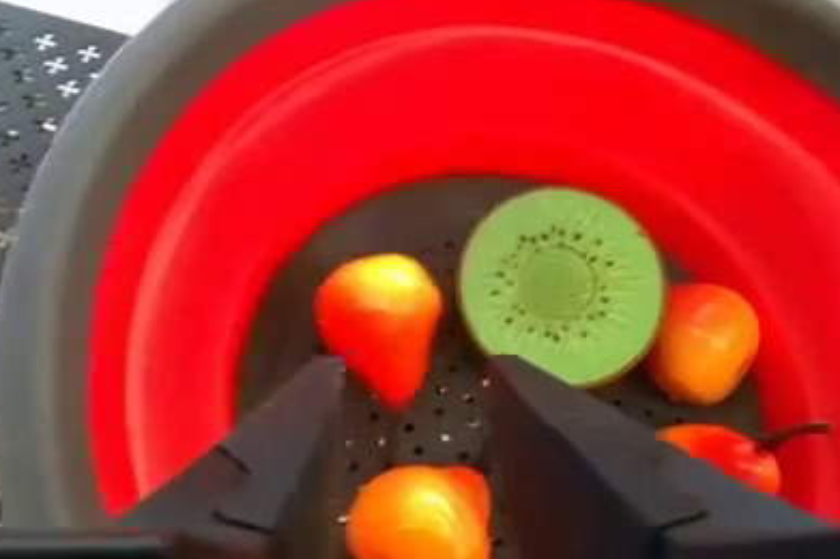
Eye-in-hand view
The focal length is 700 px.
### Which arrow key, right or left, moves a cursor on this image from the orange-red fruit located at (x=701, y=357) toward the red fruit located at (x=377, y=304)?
left

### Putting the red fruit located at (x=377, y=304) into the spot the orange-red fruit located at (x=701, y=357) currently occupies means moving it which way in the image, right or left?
right

